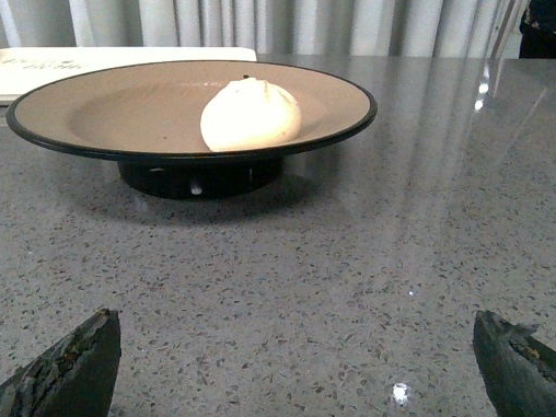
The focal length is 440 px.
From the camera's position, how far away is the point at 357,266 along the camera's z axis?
204mm

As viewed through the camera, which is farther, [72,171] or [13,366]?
[72,171]

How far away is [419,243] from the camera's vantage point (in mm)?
225

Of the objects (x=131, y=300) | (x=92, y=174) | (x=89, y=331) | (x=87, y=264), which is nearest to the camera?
(x=89, y=331)

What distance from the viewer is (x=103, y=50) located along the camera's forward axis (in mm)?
648

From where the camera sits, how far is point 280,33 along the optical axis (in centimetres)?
70.9

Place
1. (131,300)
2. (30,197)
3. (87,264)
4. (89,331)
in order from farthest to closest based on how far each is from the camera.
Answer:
(30,197)
(87,264)
(131,300)
(89,331)

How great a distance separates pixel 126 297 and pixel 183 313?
0.088ft

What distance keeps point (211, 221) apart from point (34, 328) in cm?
10.3

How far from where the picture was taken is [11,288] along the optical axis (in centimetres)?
17.9

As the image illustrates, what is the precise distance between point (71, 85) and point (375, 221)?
8.89 inches

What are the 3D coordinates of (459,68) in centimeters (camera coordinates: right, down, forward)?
(26.7, -20.7, 66.6)

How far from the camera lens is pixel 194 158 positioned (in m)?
0.190

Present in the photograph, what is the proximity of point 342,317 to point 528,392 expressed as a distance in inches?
3.60

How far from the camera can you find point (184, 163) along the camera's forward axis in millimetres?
191

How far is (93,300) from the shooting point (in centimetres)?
17.5

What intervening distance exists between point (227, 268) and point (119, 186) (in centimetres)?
11.2

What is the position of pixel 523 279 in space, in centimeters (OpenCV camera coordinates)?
(11.1, 3.2, 20.1)

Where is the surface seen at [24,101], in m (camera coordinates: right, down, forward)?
(-0.154, -0.065, 0.257)

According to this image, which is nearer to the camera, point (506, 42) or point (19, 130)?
point (19, 130)

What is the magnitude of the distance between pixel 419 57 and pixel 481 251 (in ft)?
1.918

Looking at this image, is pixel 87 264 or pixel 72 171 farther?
pixel 72 171

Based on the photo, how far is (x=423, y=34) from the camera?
0.695 m
